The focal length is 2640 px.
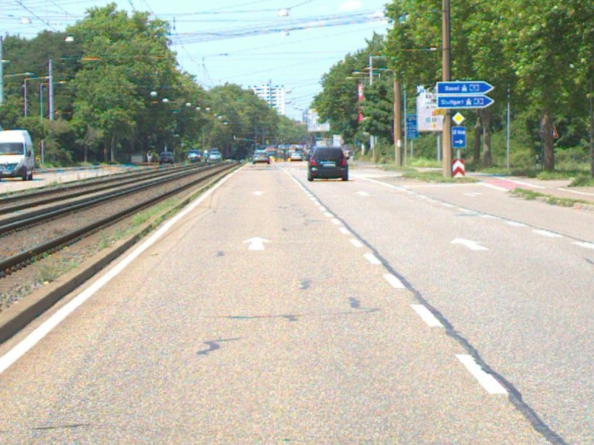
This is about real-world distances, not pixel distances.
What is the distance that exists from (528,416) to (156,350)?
5662 mm

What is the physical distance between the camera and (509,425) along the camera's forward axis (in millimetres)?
15257

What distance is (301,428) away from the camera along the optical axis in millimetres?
15199

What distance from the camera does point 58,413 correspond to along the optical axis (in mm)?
15917

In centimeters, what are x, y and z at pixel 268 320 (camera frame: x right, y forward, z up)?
(-26, 2436, -90)

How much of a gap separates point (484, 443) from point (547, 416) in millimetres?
1511

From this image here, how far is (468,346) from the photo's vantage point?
21.3 meters

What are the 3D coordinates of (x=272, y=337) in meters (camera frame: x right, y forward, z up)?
(-0.20, 22.15, -0.96)

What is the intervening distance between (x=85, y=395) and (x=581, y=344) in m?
5.82

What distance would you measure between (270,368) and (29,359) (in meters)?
2.05

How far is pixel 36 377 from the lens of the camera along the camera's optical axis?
60.4ft

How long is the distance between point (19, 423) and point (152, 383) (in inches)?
104

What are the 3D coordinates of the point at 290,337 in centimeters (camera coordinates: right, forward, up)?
(-6, 2221, -96)

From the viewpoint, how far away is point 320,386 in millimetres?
17754

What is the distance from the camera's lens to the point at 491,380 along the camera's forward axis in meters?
18.1

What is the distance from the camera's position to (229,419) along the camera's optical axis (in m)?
15.6

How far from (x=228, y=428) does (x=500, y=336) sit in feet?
24.7

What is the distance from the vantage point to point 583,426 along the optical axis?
1528 cm
